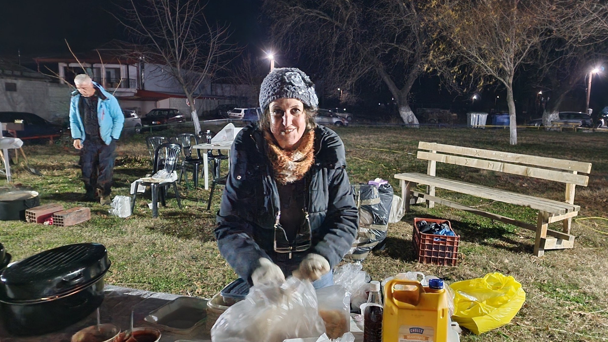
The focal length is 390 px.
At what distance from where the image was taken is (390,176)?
5.75 meters

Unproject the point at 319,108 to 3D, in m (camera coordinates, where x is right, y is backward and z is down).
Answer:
(0.09, -2.13, -0.35)

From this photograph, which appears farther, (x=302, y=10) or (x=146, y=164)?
(x=146, y=164)

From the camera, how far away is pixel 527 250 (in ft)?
12.9

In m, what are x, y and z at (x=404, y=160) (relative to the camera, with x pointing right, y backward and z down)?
(1.52, -5.81, -0.15)

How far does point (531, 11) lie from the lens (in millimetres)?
5143

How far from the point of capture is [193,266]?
3411mm

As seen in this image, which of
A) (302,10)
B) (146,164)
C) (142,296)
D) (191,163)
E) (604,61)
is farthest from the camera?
(604,61)

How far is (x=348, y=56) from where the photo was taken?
13.7 feet

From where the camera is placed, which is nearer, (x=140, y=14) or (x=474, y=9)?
(x=140, y=14)

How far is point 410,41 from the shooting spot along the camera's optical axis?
16.4 ft

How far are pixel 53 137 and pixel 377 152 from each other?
11.9 feet

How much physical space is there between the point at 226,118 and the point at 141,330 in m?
1.91

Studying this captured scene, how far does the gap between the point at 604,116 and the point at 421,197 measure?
601 inches

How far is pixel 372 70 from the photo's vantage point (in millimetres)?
4504

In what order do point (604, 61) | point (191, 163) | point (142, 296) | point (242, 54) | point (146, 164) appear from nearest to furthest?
point (142, 296)
point (242, 54)
point (146, 164)
point (191, 163)
point (604, 61)

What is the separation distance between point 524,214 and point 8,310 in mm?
5379

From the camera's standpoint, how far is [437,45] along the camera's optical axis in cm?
511

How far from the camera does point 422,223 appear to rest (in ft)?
12.3

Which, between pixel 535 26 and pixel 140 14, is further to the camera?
pixel 535 26

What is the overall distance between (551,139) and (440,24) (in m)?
4.12

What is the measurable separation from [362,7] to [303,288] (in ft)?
13.7

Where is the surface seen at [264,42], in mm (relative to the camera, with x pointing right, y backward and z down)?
(-297, -2894, -963)
